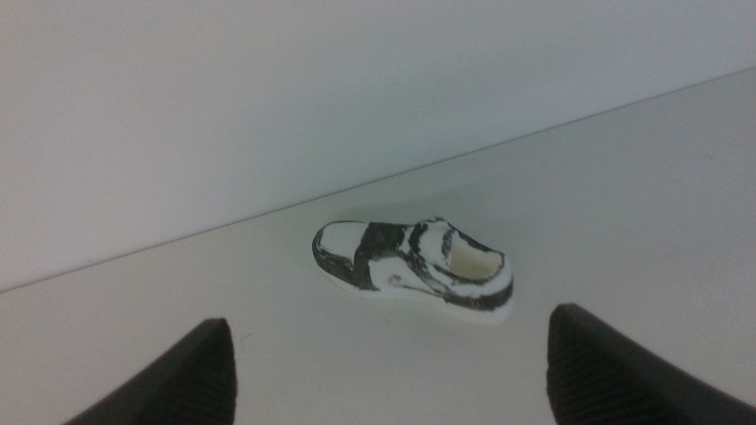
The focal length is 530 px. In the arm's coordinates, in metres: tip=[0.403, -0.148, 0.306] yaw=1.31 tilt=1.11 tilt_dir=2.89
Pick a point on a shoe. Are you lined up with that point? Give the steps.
Shoe: at (416, 268)
Going straight down, the gripper lands: below the image
Error right in the image ~ 0.017 m
Error up in the image ~ 0.177 m
Image right, in the arm's axes = (cos(yaw), sin(yaw)) = (cos(1.31), sin(1.31)) = (0.258, 0.966)
Image up, in the arm's axes = (-sin(yaw), cos(yaw)) = (-0.966, 0.258)
Move = error right * image right + error up * image up = 0.017 * (0.258, 0.966) + 0.177 * (-0.966, 0.258) = (-0.167, 0.062) m
New position = tip + move = (0.403, -0.148) + (-0.167, 0.062) = (0.236, -0.086) m
Length of the move = sqrt((-0.167)**2 + 0.062**2) = 0.178 m
Lined up (within 0.02 m)? 0.178 >= 0.02, so no
